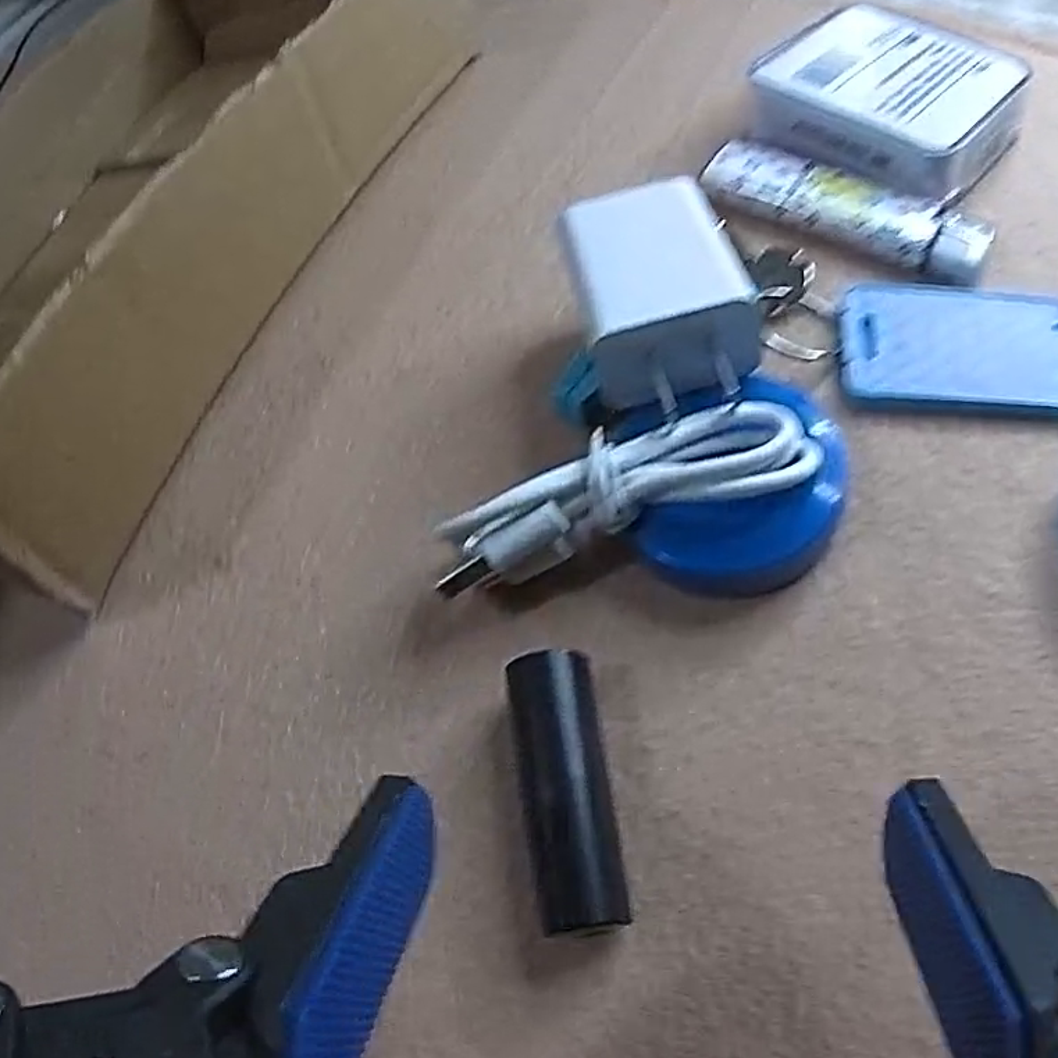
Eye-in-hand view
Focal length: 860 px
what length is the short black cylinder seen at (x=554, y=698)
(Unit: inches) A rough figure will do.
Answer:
2 in.
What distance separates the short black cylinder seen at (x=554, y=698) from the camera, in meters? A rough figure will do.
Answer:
0.15 m.
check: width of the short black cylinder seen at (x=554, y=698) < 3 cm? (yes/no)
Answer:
Yes.
